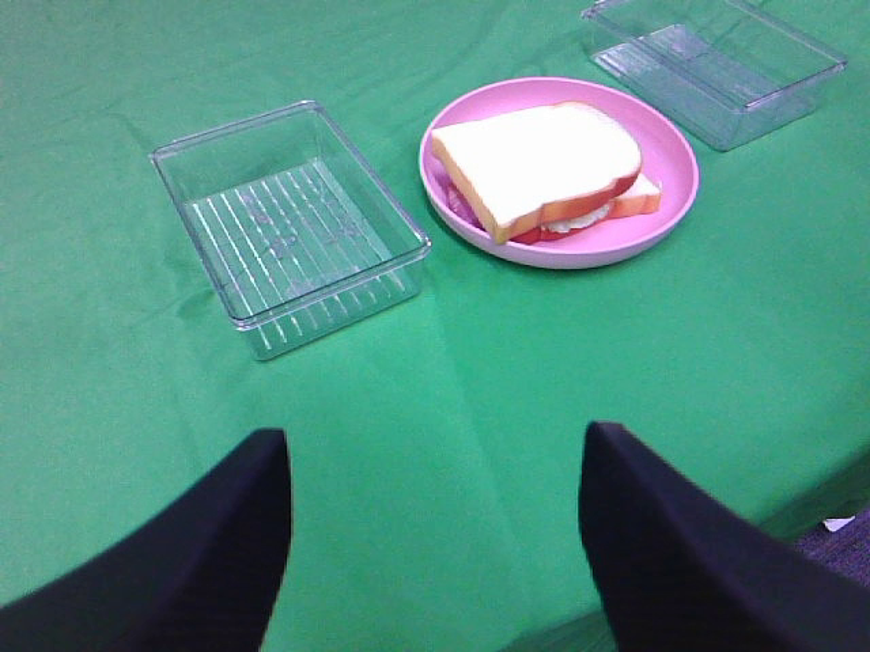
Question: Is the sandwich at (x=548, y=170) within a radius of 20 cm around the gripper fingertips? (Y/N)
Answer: N.

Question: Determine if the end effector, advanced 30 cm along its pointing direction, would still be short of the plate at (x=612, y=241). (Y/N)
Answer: Y.

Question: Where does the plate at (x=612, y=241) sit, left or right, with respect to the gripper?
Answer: right

